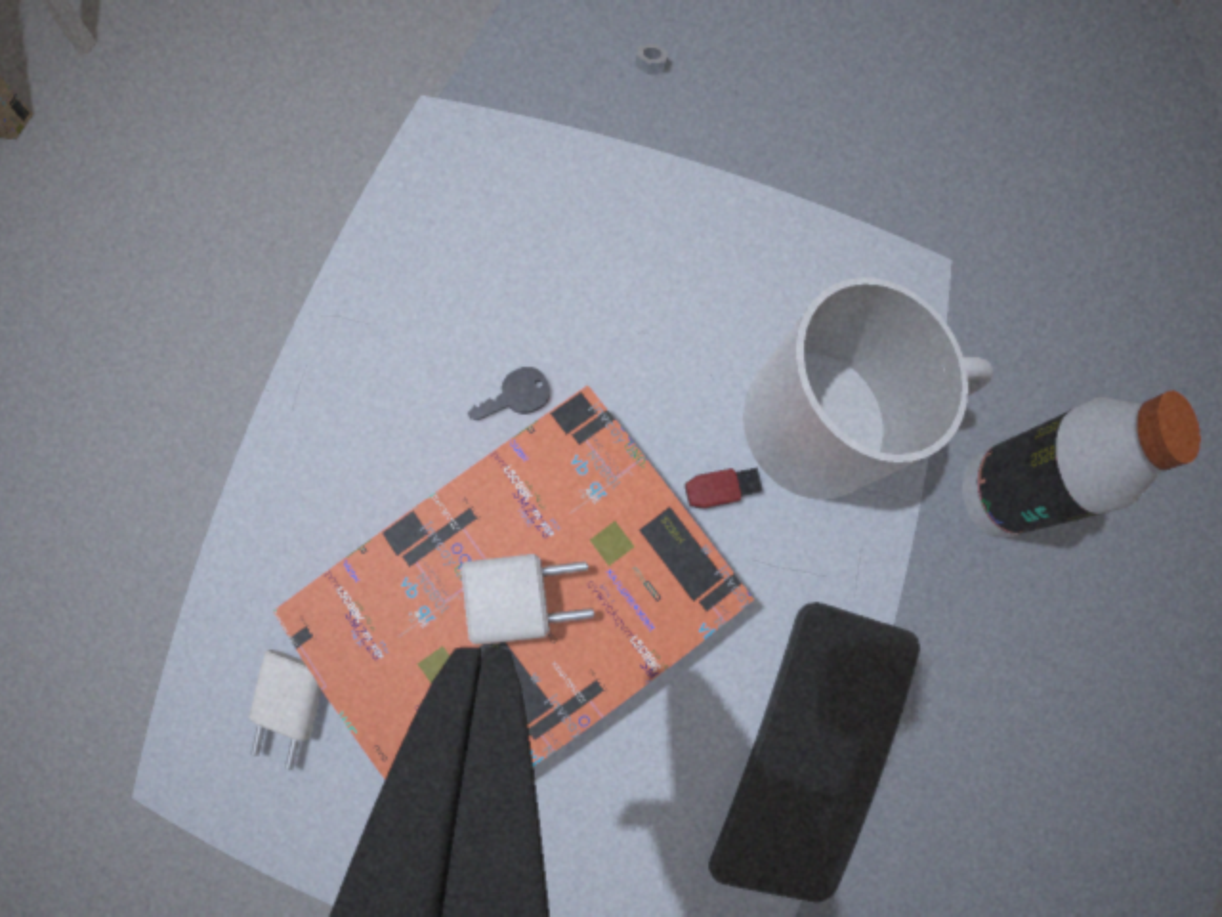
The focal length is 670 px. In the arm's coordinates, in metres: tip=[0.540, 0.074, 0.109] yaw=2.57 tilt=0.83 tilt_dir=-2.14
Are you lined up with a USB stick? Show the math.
USB stick: at (722, 488)
Going straight down, the gripper lands at: (519, 635)
Error right in the image: about 0.090 m
Error up in the image: about 0.069 m
Image right, in the arm's axes = (cos(yaw), sin(yaw)) = (cos(2.57), sin(2.57)) = (-0.841, 0.541)
Image up, in the arm's axes = (-sin(yaw), cos(yaw)) = (-0.541, -0.841)
Move = error right * image right + error up * image up = 0.090 * (-0.841, 0.541) + 0.069 * (-0.541, -0.841) = (-0.113, -0.009) m
Target = tip + move = (0.540, 0.074) + (-0.113, -0.009) = (0.427, 0.065) m
Distance to move = sqrt((-0.113)^2 + (-0.009)^2) = 0.113 m
Lined up (within 0.02 m)? 0.113 >= 0.02, so no
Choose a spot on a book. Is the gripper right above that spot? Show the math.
Book: at (518, 509)
Going straight down, the gripper lands at: (519, 635)
Error right in the image: about -0.003 m
Error up in the image: about 0.053 m
Image right, in the arm's axes = (cos(yaw), sin(yaw)) = (cos(2.57), sin(2.57)) = (-0.841, 0.541)
Image up, in the arm's axes = (-sin(yaw), cos(yaw)) = (-0.541, -0.841)
Move = error right * image right + error up * image up = -0.003 * (-0.841, 0.541) + 0.053 * (-0.541, -0.841) = (-0.026, -0.046) m
Target = tip + move = (0.540, 0.074) + (-0.026, -0.046) = (0.514, 0.028) m
Distance to move = sqrt((-0.026)^2 + (-0.046)^2) = 0.053 m
Lined up (within 0.02 m)? 0.053 >= 0.02, so no
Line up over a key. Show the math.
Key: at (516, 394)
Going straight down, the gripper lands at: (519, 635)
Error right in the image: about -0.009 m
Error up in the image: about 0.113 m
Image right, in the arm's axes = (cos(yaw), sin(yaw)) = (cos(2.57), sin(2.57)) = (-0.841, 0.541)
Image up, in the arm's axes = (-sin(yaw), cos(yaw)) = (-0.541, -0.841)
Move = error right * image right + error up * image up = -0.009 * (-0.841, 0.541) + 0.113 * (-0.541, -0.841) = (-0.054, -0.100) m
Target = tip + move = (0.540, 0.074) + (-0.054, -0.100) = (0.486, -0.026) m
Distance to move = sqrt((-0.054)^2 + (-0.100)^2) = 0.114 m
Lined up before the move (within 0.02 m)? 0.114 >= 0.02, so no
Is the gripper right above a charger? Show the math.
Charger: at (512, 598)
Going straight down, the gripper lands at: (519, 635)
Error right in the image: about -0.003 m
Error up in the image: about 0.014 m
Image right, in the arm's axes = (cos(yaw), sin(yaw)) = (cos(2.57), sin(2.57)) = (-0.841, 0.541)
Image up, in the arm's axes = (-sin(yaw), cos(yaw)) = (-0.541, -0.841)
Move = error right * image right + error up * image up = -0.003 * (-0.841, 0.541) + 0.014 * (-0.541, -0.841) = (-0.005, -0.013) m
Target = tip + move = (0.540, 0.074) + (-0.005, -0.013) = (0.535, 0.061) m
Distance to move = sqrt((-0.005)^2 + (-0.013)^2) = 0.014 m
Lined up (within 0.02 m)? 0.014 < 0.02, so yes
